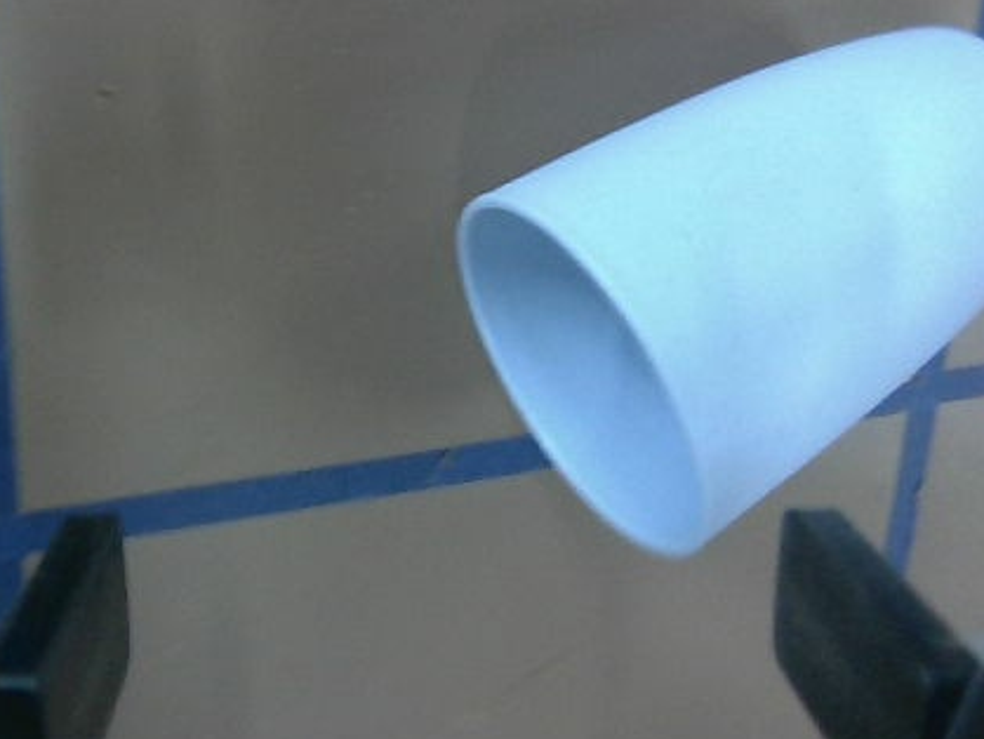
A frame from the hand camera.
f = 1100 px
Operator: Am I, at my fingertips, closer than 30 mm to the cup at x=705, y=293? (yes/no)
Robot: no
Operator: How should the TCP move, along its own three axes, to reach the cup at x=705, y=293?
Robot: right by 42 mm, up by 32 mm and forward by 27 mm
